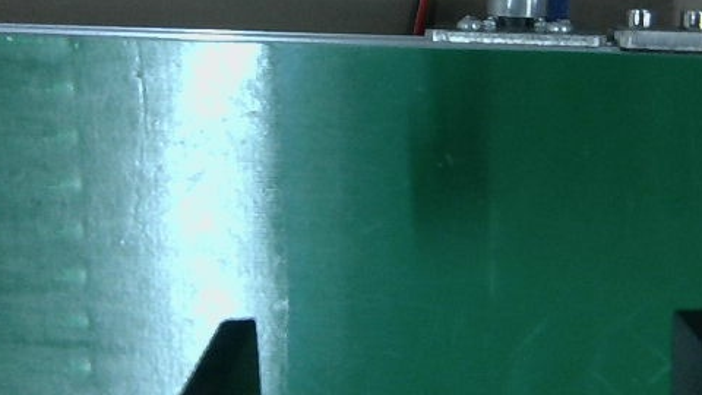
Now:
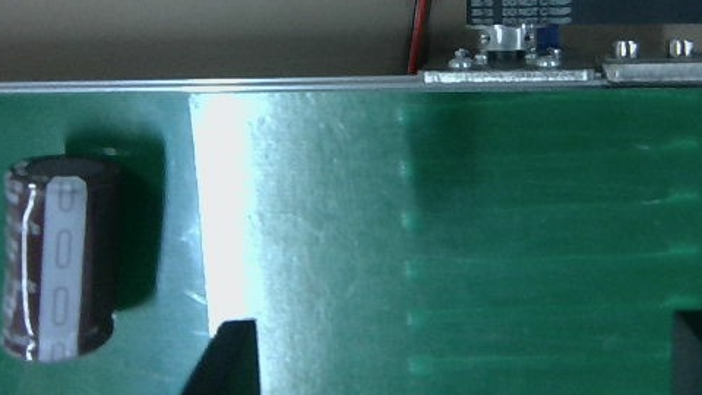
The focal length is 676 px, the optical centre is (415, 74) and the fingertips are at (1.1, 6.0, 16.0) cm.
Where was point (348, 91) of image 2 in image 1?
[356, 46]
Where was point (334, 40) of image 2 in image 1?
[339, 3]
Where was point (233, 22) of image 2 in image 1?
out of view
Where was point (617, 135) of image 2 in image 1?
[627, 107]
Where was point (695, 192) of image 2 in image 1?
out of view
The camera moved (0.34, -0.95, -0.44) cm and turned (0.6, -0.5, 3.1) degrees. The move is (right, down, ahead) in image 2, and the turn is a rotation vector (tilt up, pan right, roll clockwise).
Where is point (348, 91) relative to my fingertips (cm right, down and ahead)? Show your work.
In image 1: (356, 46)
Lens distortion: small
Without the rotation = (356, 46) rotated by (-0.6, 0.5, -3.1) degrees = (361, 56)
Shift in y = 56 - 91 = -35 px
Pixels from centre = 56 - 74 = -18 px
Depth = (focal length * move down - pixels from centre * move ahead) / shift = (676 * (-0.95) - (-18) * (-0.44)) / (-35) = (-642.2 - 7.92) / (-35) = -650.12 / (-35) = 18.6 cm
Right of the camera = (x - centre x) * depth / focal length = (348 - 415) * 18.6 / 676 = -1.8 cm
Down from the camera = (y - centre y) * depth / focal length = (91 - 74) * 18.6 / 676 = 0.5 cm
Offset = (right, down, depth) - fingertips = (-1.8, 0.5, 18.6) - (1.1, 6.0, 16.0) = (-2.9, -5.5, 2.6) cm
Between the fingers? no
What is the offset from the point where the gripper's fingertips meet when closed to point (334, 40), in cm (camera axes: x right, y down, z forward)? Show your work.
In image 1: (339, 3)
Lens distortion: small
Without the rotation = (339, 3) rotated by (-0.6, 0.5, -3.1) degrees = (342, 14)
Shift in y = 14 - 40 = -26 px
Pixels from centre = 14 - 74 = -60 px
Depth = (focal length * move down - pixels from centre * move ahead) / shift = (676 * (-0.95) - (-60) * (-0.44)) / (-26) = (-642.2 - 26.4) / (-26) = -668.6 / (-26) = 25.7 cm
Right of the camera = (x - centre x) * depth / focal length = (334 - 415) * 25.7 / 676 = -3.1 cm
Down from the camera = (y - centre y) * depth / focal length = (40 - 74) * 25.7 / 676 = -1.3 cm
Offset = (right, down, depth) - fingertips = (-3.1, -1.3, 25.7) - (1.1, 6.0, 16.0) = (-4.2, -7.3, 9.7) cm
Between the fingers? no
